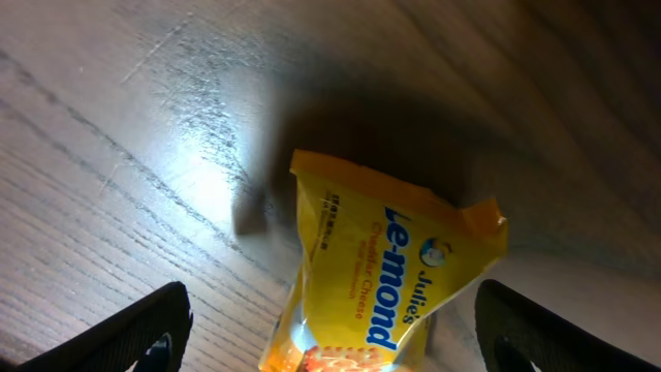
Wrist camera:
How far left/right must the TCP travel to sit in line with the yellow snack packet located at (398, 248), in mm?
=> right 18
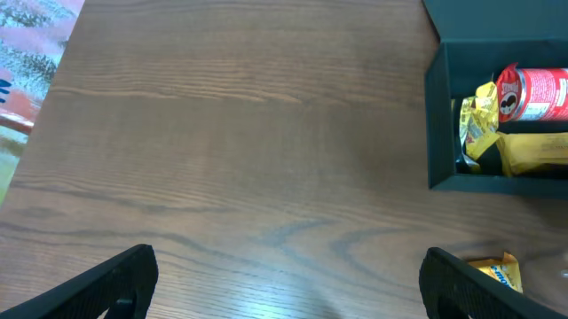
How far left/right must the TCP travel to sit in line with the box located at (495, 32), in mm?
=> right 269
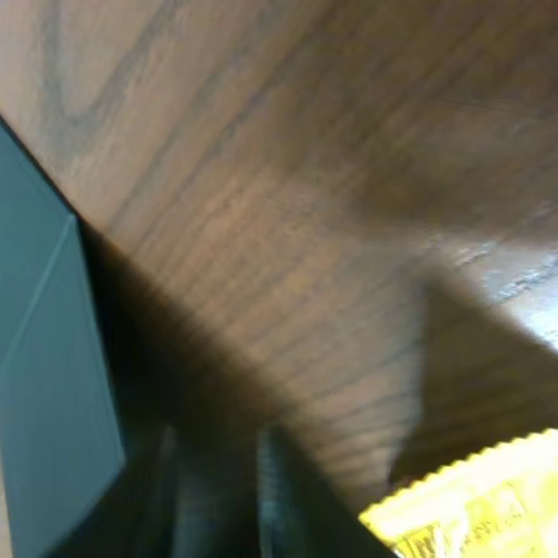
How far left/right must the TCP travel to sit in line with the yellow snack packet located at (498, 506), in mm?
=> right 56
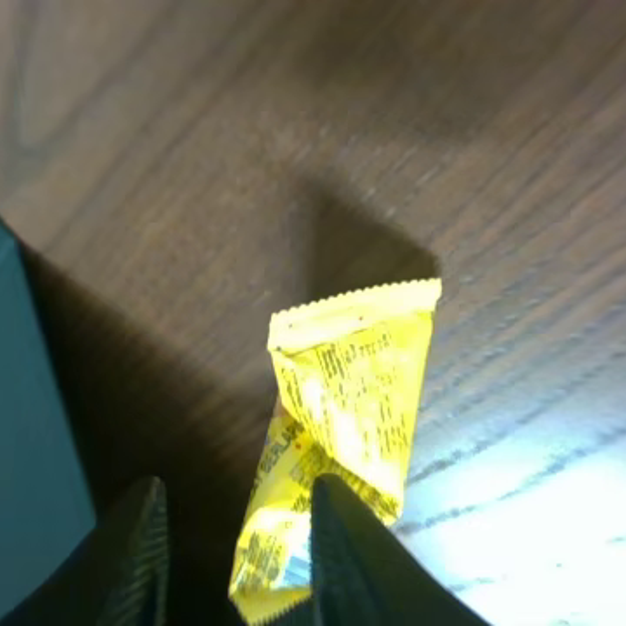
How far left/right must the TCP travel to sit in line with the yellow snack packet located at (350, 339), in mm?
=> right 31
